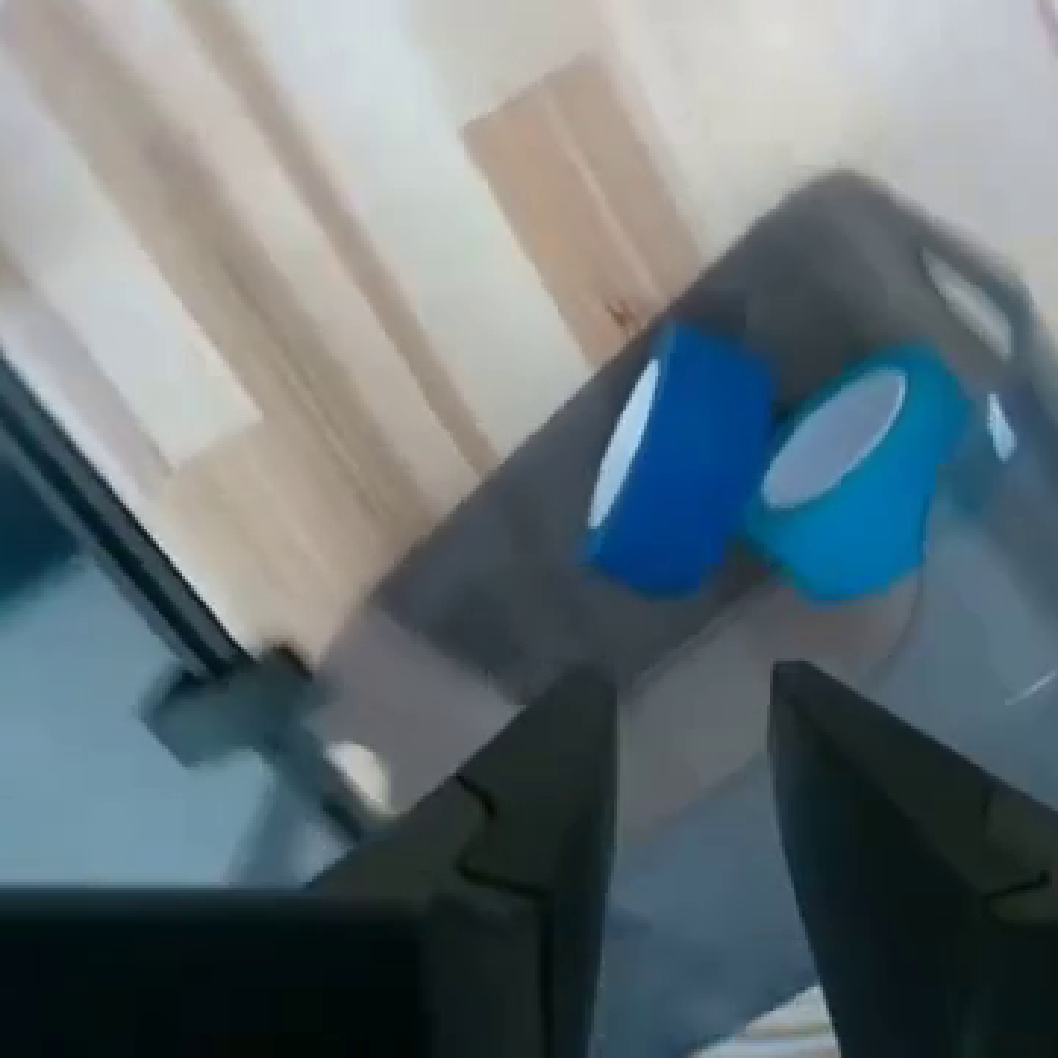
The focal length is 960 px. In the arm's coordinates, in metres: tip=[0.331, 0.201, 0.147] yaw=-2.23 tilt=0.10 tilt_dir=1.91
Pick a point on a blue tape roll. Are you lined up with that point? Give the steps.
Blue tape roll: pixel (686, 451)
Spot straight below the gripper: (685, 395)
Error right in the picture ≈ 0.000 m
Error up in the picture ≈ -0.011 m
Picture right, in the arm's axes = (cos(yaw), sin(yaw)) = (cos(-2.23), sin(-2.23)) = (-0.612, -0.790)
Picture up, in the arm's axes = (-sin(yaw), cos(yaw)) = (0.790, -0.612)
Move = error right · picture right + error up · picture up = 0.000 · (-0.612, -0.790) + (-0.011) · (0.790, -0.612) = (-0.009, 0.007) m
New position = tip + move = (0.331, 0.201) + (-0.009, 0.007) = (0.322, 0.208) m
Distance to move = √((-0.009)² + 0.007²) = 0.011 m
Lined up (within 0.02 m)? 0.011 < 0.02, so yes
